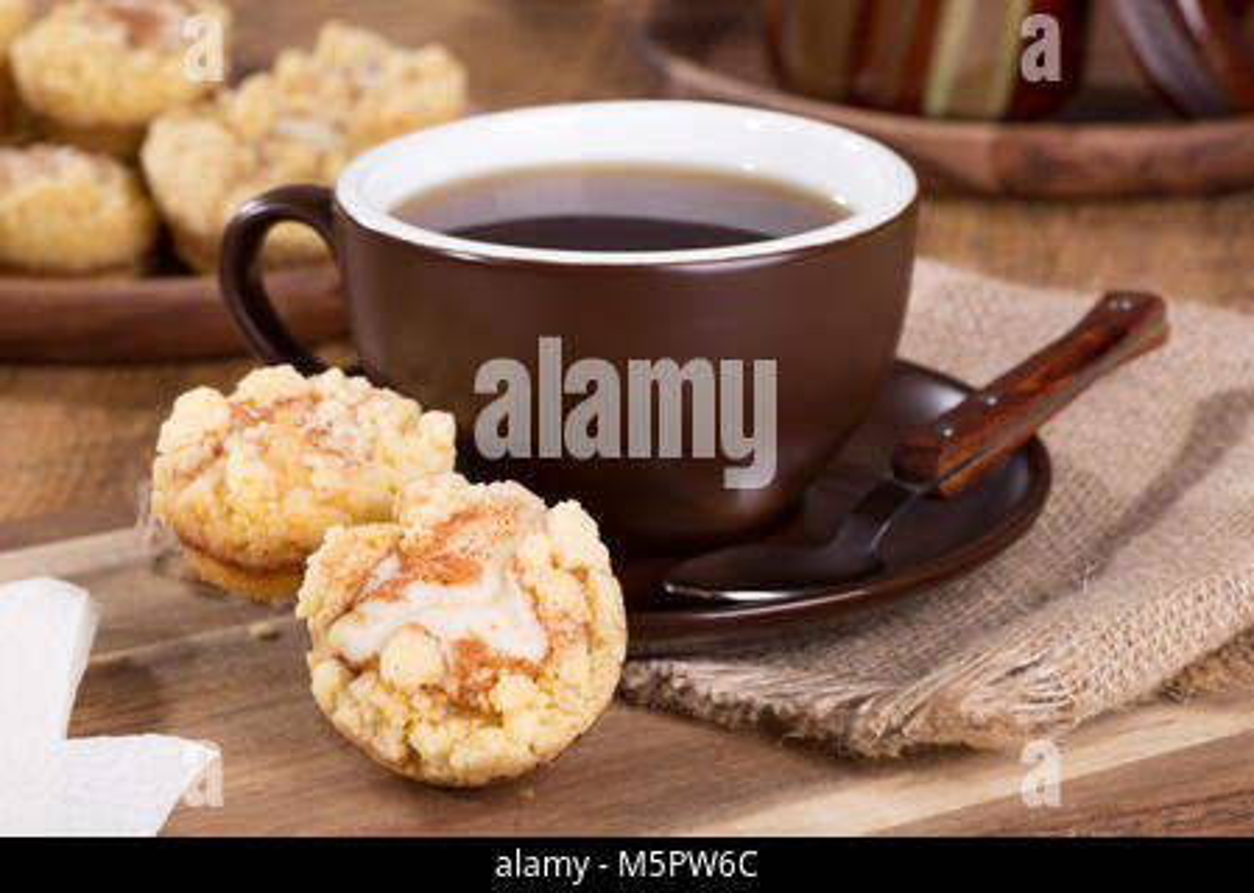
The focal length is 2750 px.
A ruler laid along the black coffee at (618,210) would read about 88 millimeters.
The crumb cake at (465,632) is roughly 51 millimeters across.
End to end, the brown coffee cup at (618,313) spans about 120 millimeters.
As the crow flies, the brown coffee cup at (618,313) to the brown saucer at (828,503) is 71 millimeters.
